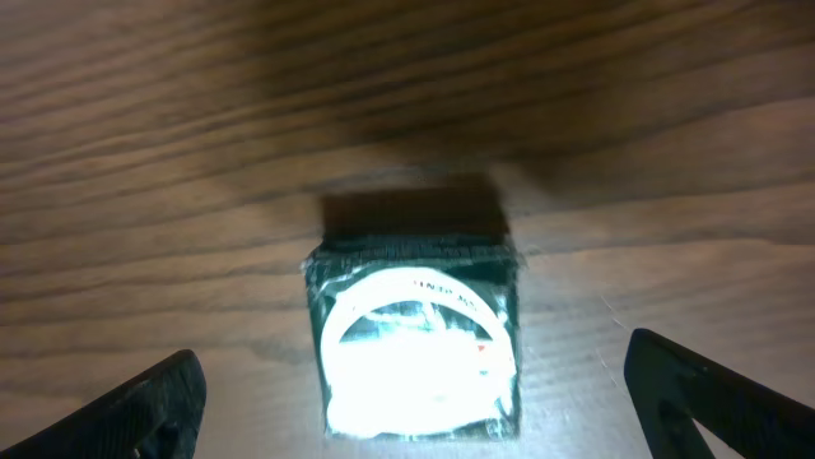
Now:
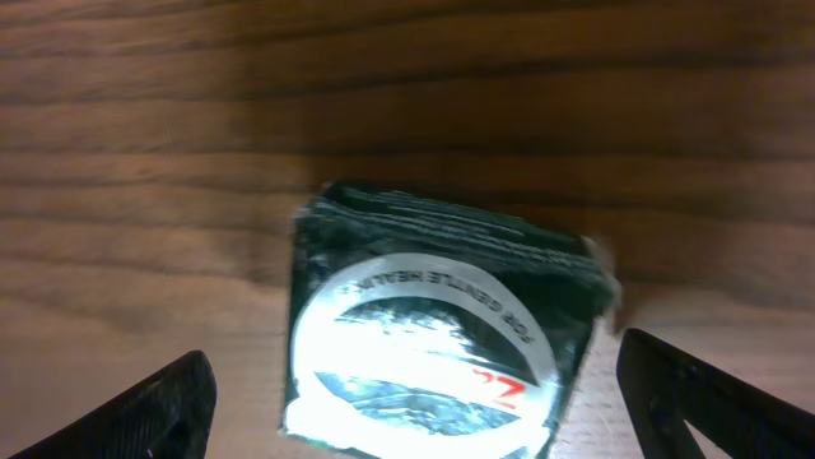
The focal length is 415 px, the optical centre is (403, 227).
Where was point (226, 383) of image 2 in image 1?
hidden
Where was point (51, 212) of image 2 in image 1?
[32, 318]
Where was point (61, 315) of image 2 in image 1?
[43, 398]
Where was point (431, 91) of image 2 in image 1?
[282, 202]
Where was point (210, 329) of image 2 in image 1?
hidden
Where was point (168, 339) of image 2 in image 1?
hidden
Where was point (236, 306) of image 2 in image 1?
hidden
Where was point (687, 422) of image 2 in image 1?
on the gripper
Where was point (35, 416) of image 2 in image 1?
out of view
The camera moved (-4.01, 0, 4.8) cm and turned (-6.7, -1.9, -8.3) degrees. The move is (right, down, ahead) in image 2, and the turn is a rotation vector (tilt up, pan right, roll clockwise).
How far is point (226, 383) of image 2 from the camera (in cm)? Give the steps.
In image 1: hidden, so can't triangulate
Depth ≈ 13.1 cm
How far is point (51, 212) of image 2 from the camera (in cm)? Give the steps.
In image 1: (32, 318)
Lens distortion: small
Corrected for the turn = (32, 318) rotated by (6.7, 1.9, 8.3) degrees = (54, 216)
Parallax in y = 216 - 212 = 4 px, too small to triangulate
Depth ≈ 12.1 cm
